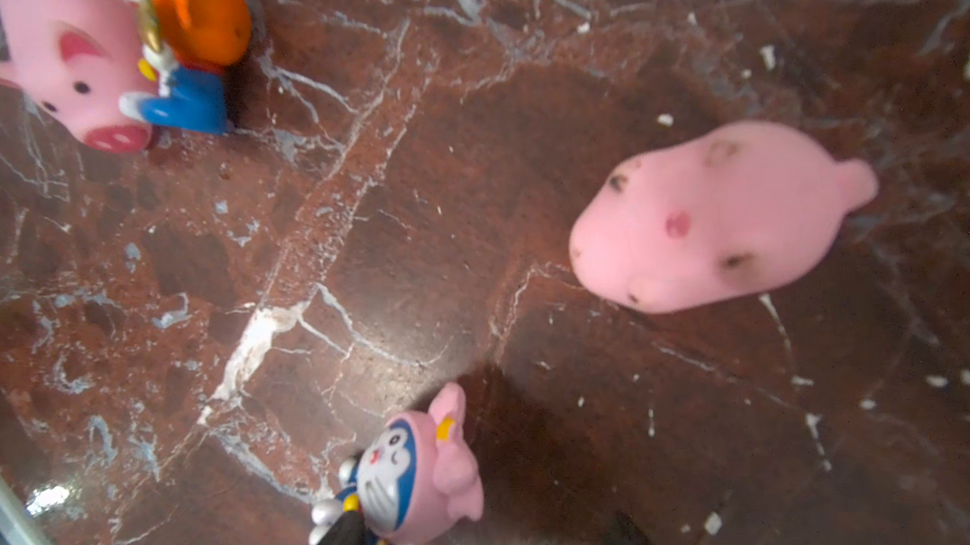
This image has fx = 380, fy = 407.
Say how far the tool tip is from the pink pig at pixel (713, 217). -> 8.3 centimeters
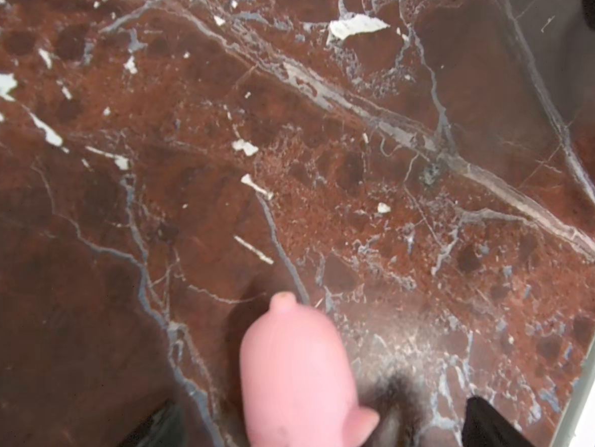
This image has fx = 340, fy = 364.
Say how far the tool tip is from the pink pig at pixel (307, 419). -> 1.2 centimeters
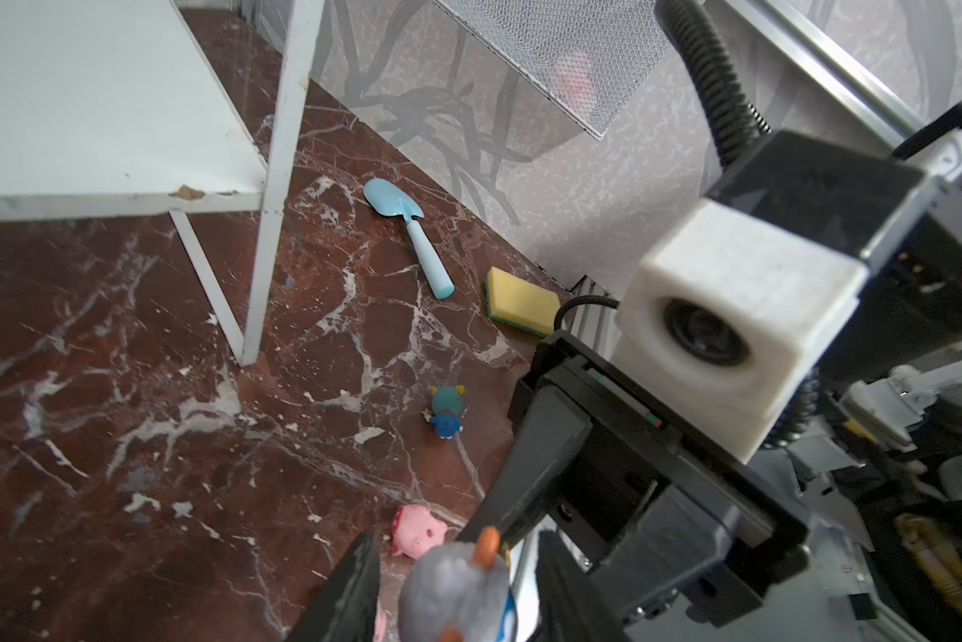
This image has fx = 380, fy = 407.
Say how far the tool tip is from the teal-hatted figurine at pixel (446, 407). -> 26.4 centimeters
